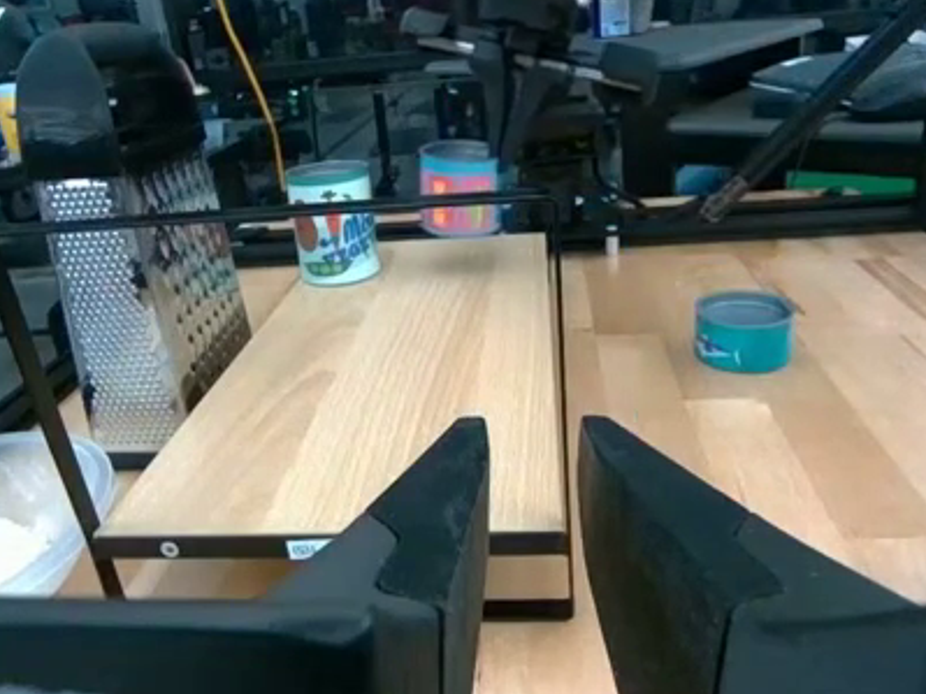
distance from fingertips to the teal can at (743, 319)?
44 centimetres, roughly.
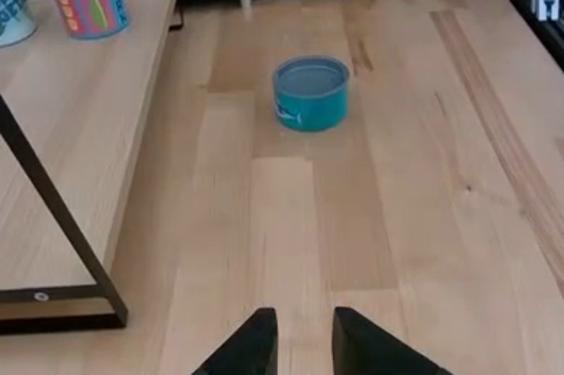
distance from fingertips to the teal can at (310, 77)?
33 centimetres, roughly.
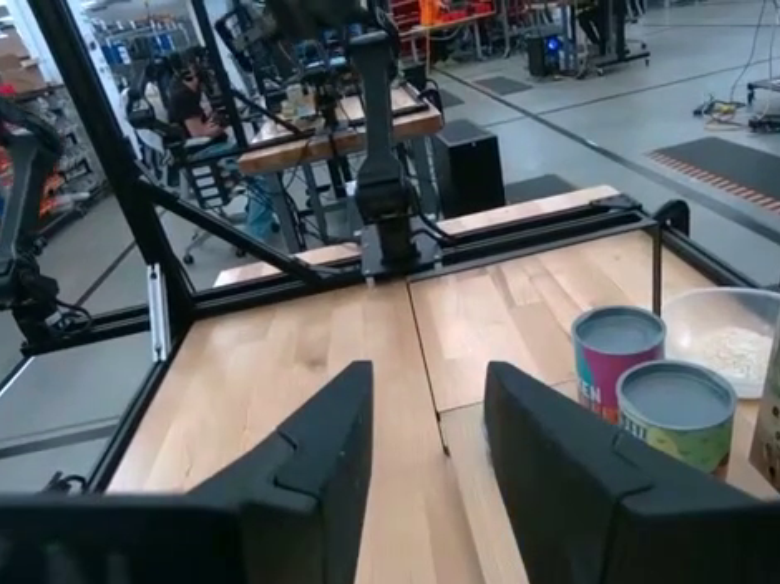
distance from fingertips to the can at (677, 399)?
28 centimetres, roughly.
